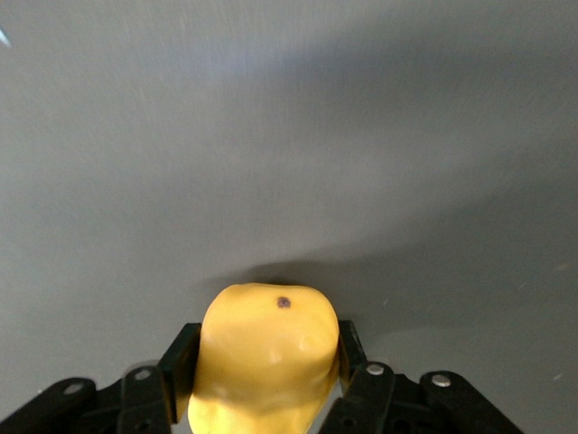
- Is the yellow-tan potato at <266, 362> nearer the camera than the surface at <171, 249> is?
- yes
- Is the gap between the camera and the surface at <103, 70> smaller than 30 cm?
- yes
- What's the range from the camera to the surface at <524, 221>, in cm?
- I'd estimate 13.6 cm.
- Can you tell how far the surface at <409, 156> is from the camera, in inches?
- Somewhere near 5.1 in.
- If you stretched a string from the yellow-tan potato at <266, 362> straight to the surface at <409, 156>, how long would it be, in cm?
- Around 9.2 cm, point to point.
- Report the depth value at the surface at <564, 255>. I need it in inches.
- Looks like 5.5 in.
